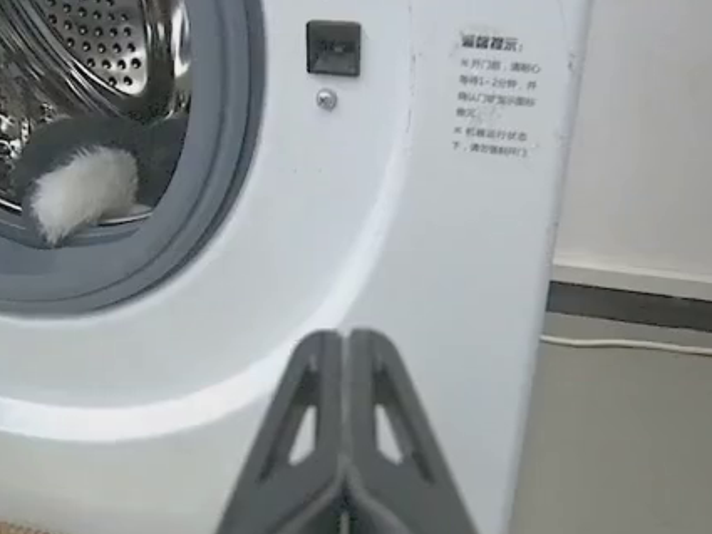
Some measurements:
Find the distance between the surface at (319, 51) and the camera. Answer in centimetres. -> 34.3
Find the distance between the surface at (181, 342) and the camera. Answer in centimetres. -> 44.9
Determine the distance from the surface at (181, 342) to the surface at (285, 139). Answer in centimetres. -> 14.3
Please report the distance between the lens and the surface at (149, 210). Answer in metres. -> 0.540
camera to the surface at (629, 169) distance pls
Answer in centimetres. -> 88.8
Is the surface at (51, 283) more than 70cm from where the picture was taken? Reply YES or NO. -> NO.
